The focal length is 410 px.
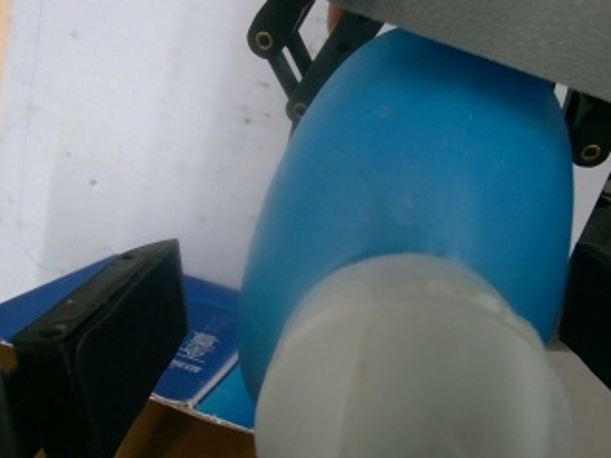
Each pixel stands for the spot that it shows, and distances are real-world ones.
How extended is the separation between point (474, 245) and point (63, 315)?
0.074 m

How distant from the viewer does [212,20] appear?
13.02 inches

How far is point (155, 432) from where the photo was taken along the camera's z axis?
34.3 cm

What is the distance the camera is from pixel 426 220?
8.1 cm

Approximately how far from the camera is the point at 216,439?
344 millimetres

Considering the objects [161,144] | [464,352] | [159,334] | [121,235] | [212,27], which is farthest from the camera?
[121,235]

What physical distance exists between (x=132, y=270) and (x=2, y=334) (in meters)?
0.211

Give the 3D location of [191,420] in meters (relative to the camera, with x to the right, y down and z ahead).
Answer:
(-0.096, 0.164, 0.358)

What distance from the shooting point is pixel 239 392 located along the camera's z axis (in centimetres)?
25.0

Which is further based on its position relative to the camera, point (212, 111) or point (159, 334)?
point (212, 111)

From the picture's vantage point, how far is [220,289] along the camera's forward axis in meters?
0.376

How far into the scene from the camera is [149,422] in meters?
0.338

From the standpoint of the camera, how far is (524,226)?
0.281 ft

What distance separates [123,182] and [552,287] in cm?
36.5

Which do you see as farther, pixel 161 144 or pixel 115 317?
pixel 161 144

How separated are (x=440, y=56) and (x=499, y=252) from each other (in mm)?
46

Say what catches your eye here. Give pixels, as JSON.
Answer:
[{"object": "blue bottle", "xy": [422, 180]}]

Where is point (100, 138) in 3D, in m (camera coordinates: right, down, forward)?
(-0.176, -0.078, 0.364)
